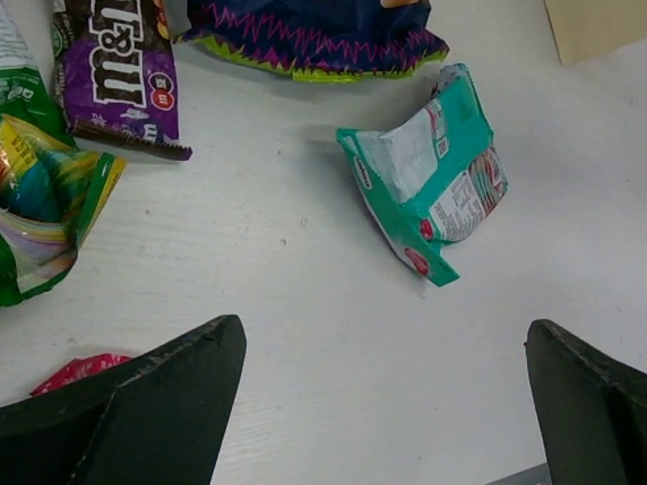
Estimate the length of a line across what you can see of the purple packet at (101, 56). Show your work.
True span ~ 5.3 cm
Edge pixels: (56, 64), (171, 45)
Span in pixels = sqrt((171 - 56)**2 + (64 - 45)**2) = 117 px
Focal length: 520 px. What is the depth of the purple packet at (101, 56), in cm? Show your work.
Distance = focal length * true span / span in pixels = 520 * 5.3 / 117 = 23.6 cm
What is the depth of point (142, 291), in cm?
26.5
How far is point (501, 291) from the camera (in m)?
0.457
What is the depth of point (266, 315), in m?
0.309
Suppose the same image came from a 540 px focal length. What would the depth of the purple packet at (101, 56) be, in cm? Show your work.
Distance = focal length * true span / span in pixels = 540 * 5.3 / 117 = 24.5 cm
